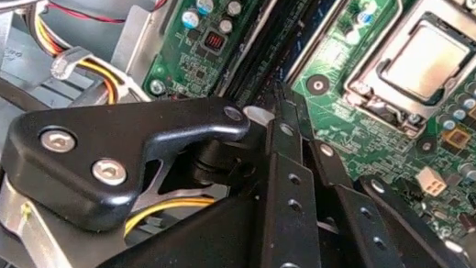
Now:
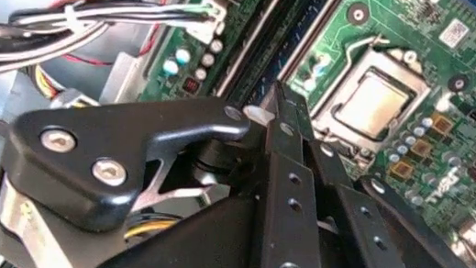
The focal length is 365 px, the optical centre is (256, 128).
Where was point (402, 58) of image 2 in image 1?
[464, 2]
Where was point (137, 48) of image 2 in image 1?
[151, 2]
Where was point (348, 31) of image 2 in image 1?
out of view
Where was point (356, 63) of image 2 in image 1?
[408, 10]
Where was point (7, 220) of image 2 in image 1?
on the gripper
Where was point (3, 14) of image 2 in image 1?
out of view
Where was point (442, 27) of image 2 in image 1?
out of view
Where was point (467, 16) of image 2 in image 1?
out of view
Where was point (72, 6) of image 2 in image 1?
out of view
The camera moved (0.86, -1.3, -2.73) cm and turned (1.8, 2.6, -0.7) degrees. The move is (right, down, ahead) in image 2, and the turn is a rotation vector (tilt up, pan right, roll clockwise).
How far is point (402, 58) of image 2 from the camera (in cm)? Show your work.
Match in image 1: (464, 2)
Lens distortion: small
With the camera's turn undone = (464, 2) rotated by (-1.8, -2.6, 0.7) degrees = (442, 20)
Disparity in x = 442 − 402 = 40 px
Pixels from centre = 442 − 256 = 186 px
Depth = (focal length × move right − pixels from centre × move ahead) ÷ disparity = (365 × 0.86 − 186 × (-2.73)) ÷ 40 = (313.9 − (-507.78)) ÷ 40 = 821.68 ÷ 40 = 20.5 cm
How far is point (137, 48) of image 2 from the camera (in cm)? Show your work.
Match in image 1: (151, 2)
Lens distortion: small
With the camera's turn undone = (151, 2) rotated by (-1.8, -2.6, 0.7) degrees = (136, 12)
Disparity in y = 12 − 48 = -36 px
Pixels from centre = 12 − 128 = -116 px
Depth = (focal length × move down − pixels from centre × move ahead) ÷ disparity = (365 × (-1.3) − (-116) × (-2.73)) ÷ (-36) = (-474.5 − 316.68) ÷ (-36) = -791.18 ÷ (-36) = 22.0 cm
